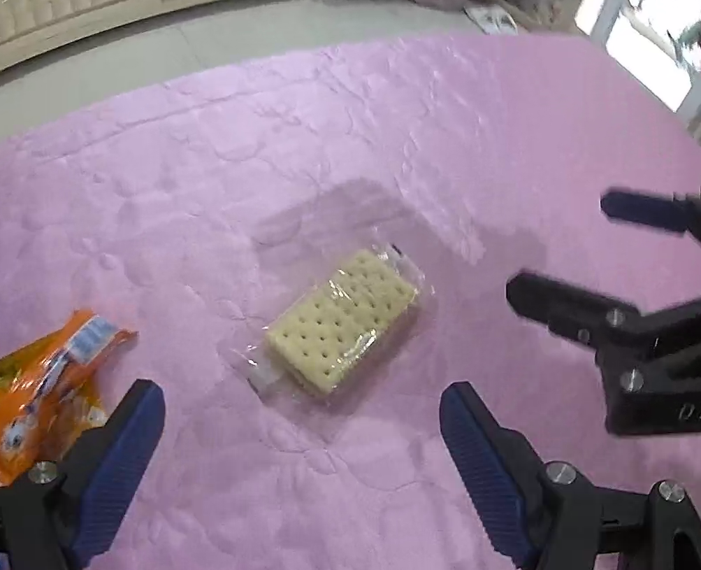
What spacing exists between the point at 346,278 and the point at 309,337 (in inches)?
1.34

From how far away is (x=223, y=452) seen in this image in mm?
165

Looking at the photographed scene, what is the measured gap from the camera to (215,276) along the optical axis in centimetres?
20.8

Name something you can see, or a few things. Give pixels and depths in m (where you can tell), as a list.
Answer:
- clear-wrapped cracker pack (341, 326)
- orange snack bag (48, 394): 0.143 m

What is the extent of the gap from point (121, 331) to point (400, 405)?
0.436ft

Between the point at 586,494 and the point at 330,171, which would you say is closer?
the point at 586,494

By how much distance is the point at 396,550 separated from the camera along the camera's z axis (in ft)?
0.507

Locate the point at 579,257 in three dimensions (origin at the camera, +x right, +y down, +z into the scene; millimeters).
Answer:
(152, -16, 254)

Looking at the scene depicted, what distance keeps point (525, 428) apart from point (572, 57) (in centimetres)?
48.1

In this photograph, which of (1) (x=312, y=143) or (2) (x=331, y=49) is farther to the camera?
(2) (x=331, y=49)

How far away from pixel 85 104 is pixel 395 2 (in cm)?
118.8

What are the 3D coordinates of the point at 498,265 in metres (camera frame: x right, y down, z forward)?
(0.086, -0.011, 0.239)

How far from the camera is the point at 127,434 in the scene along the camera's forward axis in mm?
84

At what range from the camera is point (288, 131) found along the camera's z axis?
0.271m

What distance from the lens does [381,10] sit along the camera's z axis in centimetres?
133.1

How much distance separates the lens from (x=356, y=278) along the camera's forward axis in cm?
20.1

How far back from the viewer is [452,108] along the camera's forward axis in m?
0.316

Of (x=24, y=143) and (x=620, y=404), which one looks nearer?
(x=620, y=404)
